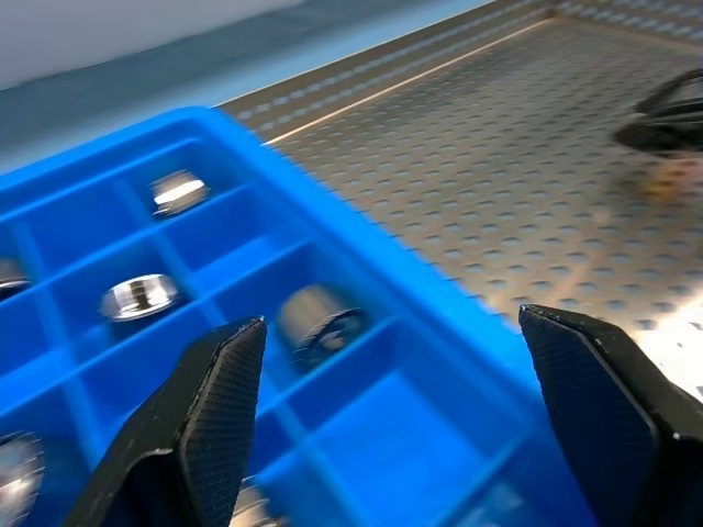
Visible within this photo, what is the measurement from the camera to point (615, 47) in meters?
0.421

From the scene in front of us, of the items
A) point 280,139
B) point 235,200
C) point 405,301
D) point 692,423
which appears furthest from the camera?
point 280,139

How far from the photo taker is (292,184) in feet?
0.611

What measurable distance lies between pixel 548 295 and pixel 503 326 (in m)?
0.106

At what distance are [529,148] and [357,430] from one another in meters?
0.240

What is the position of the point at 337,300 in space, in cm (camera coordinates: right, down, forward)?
(-0.5, 1.4, 17.0)

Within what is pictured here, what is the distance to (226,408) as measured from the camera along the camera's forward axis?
0.247 feet

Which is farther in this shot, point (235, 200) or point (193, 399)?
point (235, 200)

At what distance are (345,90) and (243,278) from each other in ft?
0.815

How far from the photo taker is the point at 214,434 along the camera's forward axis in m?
0.070

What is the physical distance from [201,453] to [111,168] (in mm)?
193

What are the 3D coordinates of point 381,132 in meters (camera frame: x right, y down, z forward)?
(0.023, -0.103, 0.335)

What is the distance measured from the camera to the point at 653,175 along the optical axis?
0.272 m

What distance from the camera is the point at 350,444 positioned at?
0.156 metres

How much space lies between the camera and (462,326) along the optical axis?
126 millimetres

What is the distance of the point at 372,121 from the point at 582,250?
0.626ft

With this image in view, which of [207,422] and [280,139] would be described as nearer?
[207,422]

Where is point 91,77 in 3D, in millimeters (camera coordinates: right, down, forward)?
(-226, -164, 371)

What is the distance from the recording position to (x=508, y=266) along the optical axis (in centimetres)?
22.9

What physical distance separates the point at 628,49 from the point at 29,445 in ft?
1.761

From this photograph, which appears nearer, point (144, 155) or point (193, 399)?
point (193, 399)

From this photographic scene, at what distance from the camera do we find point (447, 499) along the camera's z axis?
0.454 feet

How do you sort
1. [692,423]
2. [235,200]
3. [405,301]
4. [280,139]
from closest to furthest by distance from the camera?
1. [692,423]
2. [405,301]
3. [235,200]
4. [280,139]
